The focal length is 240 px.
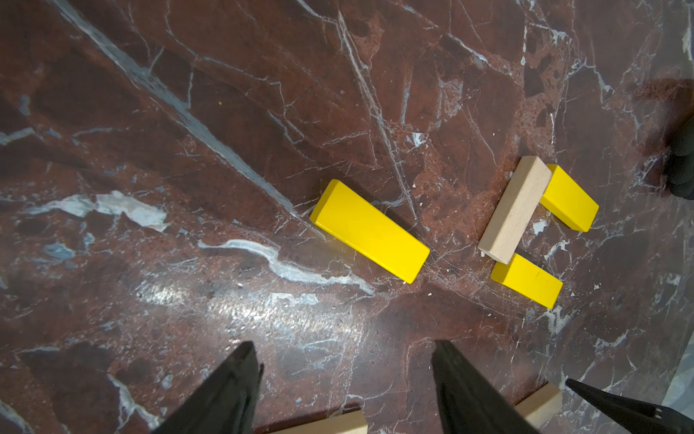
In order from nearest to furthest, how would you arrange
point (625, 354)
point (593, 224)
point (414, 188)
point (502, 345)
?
1. point (414, 188)
2. point (502, 345)
3. point (593, 224)
4. point (625, 354)

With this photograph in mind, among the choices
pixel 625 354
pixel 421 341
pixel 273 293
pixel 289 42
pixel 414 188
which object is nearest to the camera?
pixel 289 42

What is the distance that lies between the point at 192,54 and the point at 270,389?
0.204 meters

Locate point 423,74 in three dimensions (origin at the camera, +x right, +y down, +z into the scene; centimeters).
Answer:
(5.7, -9.6, 17.6)

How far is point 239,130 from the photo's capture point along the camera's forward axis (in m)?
0.141

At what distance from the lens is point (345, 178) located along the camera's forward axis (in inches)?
6.64

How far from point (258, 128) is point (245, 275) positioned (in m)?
0.086

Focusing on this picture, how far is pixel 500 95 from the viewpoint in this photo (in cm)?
20.5

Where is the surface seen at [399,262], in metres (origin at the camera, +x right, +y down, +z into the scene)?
(0.039, 0.032, 0.178)

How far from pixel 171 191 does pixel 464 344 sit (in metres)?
0.274

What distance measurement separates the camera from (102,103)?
0.388ft

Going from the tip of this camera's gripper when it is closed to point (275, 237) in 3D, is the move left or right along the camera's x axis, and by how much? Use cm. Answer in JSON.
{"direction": "left", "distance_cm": 4.6}

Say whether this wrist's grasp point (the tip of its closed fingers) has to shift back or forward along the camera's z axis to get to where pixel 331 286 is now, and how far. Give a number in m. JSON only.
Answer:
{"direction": "forward", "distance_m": 0.084}

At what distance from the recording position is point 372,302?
19.4cm

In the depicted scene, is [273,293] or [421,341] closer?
[273,293]

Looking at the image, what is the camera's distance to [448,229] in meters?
0.209

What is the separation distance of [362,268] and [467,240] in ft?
0.342

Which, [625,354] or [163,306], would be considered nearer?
[163,306]

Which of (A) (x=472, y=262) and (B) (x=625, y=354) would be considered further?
(B) (x=625, y=354)

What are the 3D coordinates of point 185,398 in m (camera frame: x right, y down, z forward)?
(-0.103, 0.109, 0.155)

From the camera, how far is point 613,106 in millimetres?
262

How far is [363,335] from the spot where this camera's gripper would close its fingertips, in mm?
110

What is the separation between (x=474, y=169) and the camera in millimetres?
208

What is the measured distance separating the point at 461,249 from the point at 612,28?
0.258m

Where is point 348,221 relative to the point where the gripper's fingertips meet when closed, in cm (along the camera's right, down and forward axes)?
(0.2, -4.7, 6.3)

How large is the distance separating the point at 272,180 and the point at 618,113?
374mm

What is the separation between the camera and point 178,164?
0.133 metres
